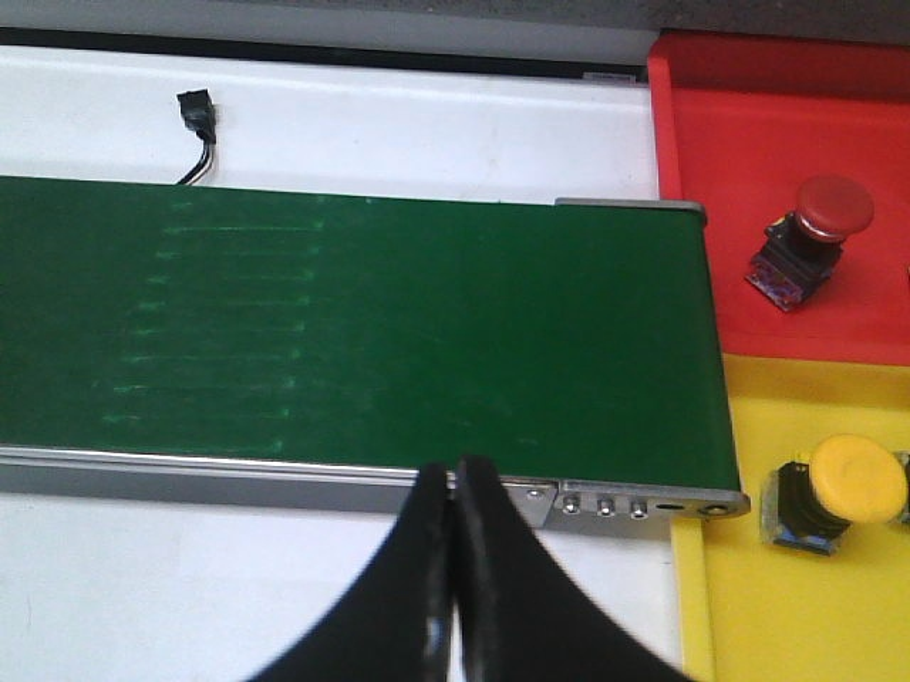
Question: Would it be wrong to say the yellow mushroom-cap button at pixel (858,479) is in the right half of the picture?
Answer: no

Question: If the two vertical halves of the frame changed places, would the part of the yellow tray at pixel (769,611) be found to the right of the centre line?
Answer: no

Question: For the slowest grab of the yellow mushroom-cap button at pixel (858,479), should the gripper parked at the left or right edge of the picture be used?
Answer: left

